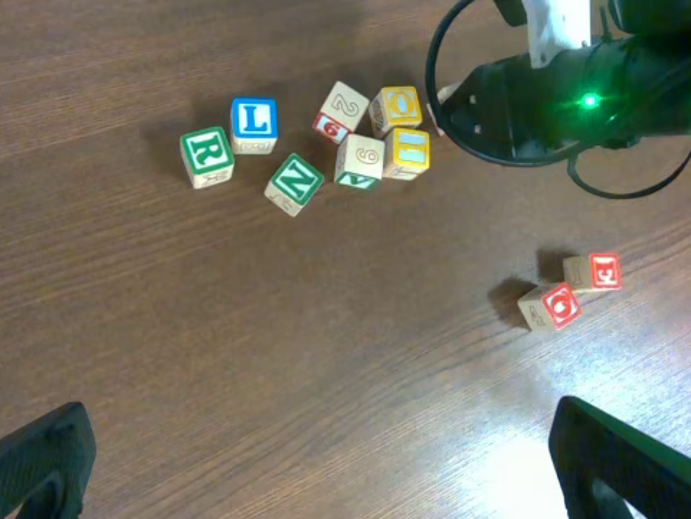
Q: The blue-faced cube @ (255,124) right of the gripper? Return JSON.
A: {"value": false}
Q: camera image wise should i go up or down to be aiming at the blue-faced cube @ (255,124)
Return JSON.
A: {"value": "up"}
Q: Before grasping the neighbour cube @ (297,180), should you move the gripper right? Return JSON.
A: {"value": false}
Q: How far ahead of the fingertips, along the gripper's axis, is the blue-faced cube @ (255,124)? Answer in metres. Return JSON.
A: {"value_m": 0.270}
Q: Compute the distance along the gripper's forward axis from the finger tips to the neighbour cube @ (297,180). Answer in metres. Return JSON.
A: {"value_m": 0.254}
